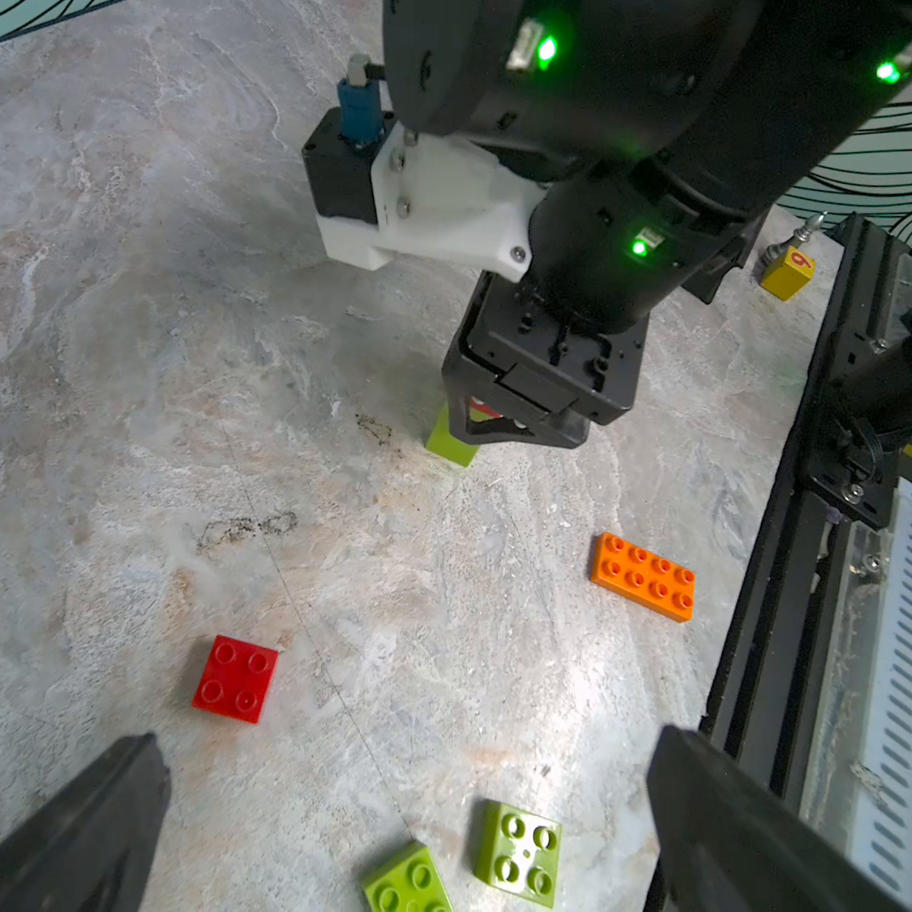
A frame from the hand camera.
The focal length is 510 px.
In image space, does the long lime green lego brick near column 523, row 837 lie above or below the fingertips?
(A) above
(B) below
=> B
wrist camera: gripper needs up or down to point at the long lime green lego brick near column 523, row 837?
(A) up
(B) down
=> B
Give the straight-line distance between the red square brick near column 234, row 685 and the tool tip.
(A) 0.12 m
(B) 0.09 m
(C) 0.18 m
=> C
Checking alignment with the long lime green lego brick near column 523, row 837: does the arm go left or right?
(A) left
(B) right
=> B
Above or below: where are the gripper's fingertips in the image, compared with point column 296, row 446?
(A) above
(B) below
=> B
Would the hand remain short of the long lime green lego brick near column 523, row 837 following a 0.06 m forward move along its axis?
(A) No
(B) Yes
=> B
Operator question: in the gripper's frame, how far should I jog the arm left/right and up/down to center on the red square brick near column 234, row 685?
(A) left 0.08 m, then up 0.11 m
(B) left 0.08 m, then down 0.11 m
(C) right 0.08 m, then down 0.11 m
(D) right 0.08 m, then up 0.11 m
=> B
